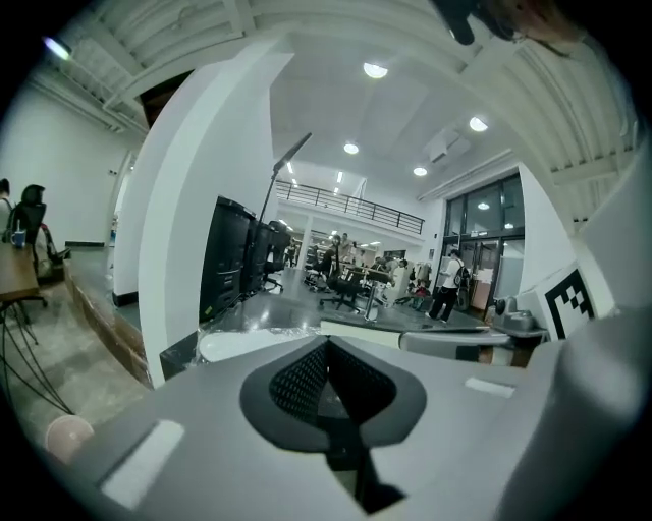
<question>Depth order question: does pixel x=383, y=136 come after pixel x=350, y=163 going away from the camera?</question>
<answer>No</answer>
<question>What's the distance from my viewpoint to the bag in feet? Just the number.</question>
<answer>0.8</answer>
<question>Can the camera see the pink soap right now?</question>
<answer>No</answer>
